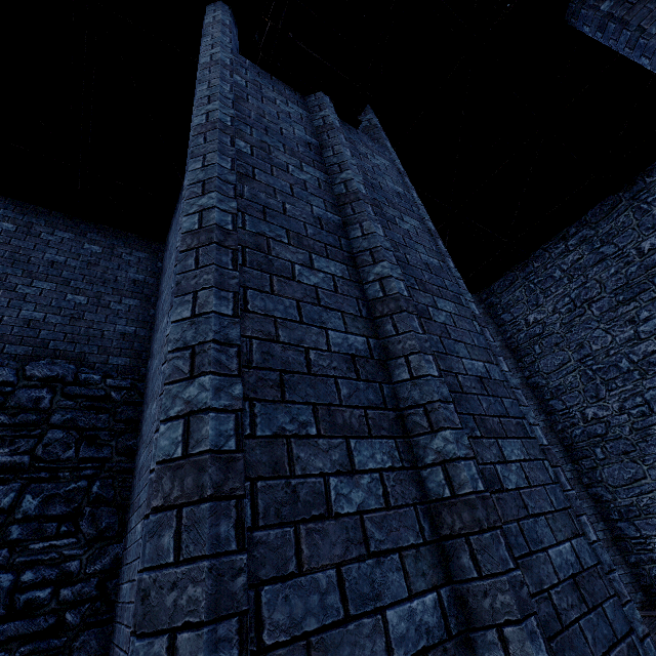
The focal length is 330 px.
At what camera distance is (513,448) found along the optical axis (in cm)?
270

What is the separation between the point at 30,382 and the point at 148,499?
218 inches

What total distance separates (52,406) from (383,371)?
571cm

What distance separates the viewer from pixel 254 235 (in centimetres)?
240

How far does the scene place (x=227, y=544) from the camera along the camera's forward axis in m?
1.26

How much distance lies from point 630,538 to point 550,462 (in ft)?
30.0

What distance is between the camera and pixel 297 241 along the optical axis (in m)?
2.66

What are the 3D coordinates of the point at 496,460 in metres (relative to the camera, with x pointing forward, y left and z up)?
(2.48, -1.28, -1.01)

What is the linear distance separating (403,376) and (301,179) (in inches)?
88.3

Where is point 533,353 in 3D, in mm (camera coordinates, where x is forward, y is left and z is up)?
(11219, -7029, -859)

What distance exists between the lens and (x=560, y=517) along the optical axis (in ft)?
8.29

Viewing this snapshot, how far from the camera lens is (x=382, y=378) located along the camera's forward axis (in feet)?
7.53

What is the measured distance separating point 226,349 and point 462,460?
1.55 m

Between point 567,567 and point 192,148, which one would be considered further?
point 192,148

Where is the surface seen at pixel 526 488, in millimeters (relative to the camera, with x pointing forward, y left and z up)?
(2494, -1508, -1220)

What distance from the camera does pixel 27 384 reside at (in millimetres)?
5246

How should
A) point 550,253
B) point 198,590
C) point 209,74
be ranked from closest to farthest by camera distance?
point 198,590, point 209,74, point 550,253

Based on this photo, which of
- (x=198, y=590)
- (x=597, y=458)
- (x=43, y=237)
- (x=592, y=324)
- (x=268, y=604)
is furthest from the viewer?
(x=592, y=324)

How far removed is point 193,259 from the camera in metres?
2.07

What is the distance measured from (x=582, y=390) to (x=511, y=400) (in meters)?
9.04

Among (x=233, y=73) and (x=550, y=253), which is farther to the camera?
(x=550, y=253)

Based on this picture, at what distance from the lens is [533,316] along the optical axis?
11.4 m

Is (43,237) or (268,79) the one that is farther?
(43,237)
